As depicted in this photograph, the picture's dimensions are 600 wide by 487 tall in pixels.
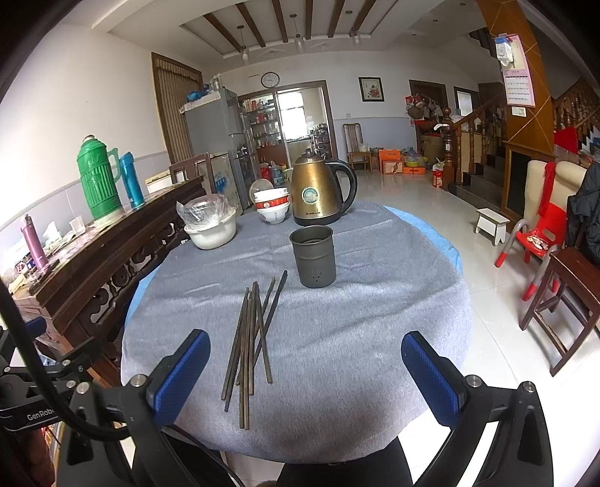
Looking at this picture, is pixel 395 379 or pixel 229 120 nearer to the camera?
pixel 395 379

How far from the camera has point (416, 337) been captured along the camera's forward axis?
9.7cm

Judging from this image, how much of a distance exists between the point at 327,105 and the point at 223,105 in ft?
7.78

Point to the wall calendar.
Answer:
(518, 71)

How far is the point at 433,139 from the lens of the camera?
367.2 centimetres

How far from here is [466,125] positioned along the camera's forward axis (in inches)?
83.13

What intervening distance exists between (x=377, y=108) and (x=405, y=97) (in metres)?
0.75

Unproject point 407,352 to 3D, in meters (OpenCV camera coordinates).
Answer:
(0.051, 0.044, 0.100)

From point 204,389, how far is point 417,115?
541.8 cm

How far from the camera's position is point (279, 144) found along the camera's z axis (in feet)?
14.10

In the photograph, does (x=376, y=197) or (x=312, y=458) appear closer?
(x=312, y=458)

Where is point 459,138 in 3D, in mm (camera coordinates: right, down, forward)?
(2059, -1659, 2200)

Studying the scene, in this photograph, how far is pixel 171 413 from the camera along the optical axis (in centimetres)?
6.3

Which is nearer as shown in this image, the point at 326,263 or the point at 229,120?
the point at 326,263

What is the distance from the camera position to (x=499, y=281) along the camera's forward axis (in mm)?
1101

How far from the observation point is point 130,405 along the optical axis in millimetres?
49

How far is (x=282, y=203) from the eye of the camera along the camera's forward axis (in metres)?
0.73

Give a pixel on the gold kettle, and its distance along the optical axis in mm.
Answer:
(319,195), 661 mm

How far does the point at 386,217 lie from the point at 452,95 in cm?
553.6
